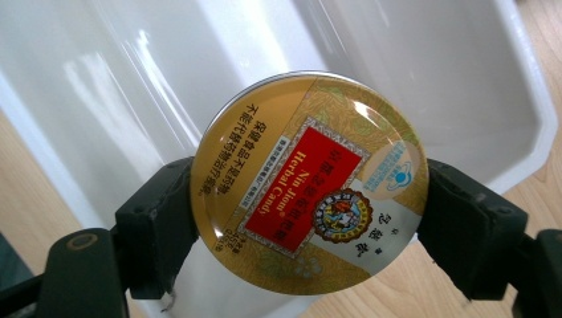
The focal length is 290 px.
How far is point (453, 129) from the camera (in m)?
0.24
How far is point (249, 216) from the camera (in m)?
0.07
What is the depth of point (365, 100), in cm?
6.5
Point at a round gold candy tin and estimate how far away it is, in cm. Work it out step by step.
Pixel: (309, 170)
Edges: (191, 183), (427, 183)
Apparent span = 427 - 191 = 236 px
True span ≈ 6.0 cm
Distance = focal length × true span / apparent span = 290 × 6.0 / 236 = 7.4 cm
